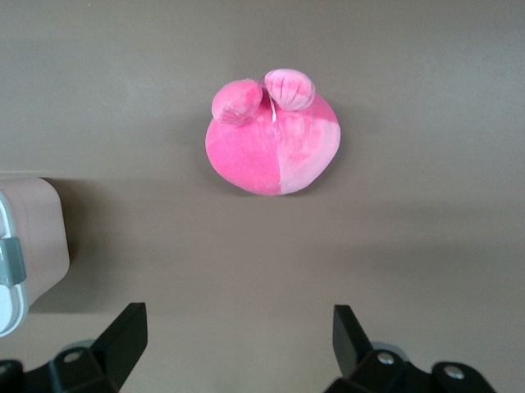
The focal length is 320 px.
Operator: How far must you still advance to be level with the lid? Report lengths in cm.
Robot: 25.8 cm.
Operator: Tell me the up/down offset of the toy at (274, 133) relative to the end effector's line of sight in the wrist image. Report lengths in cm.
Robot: Up by 11.1 cm.
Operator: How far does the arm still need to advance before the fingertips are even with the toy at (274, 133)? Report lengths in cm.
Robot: 22.1 cm.
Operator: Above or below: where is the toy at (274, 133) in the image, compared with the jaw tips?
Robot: Above.
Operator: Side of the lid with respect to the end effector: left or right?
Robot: Left.
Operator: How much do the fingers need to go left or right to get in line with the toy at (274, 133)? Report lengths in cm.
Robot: Right by 2.4 cm.
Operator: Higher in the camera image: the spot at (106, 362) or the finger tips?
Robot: The finger tips.
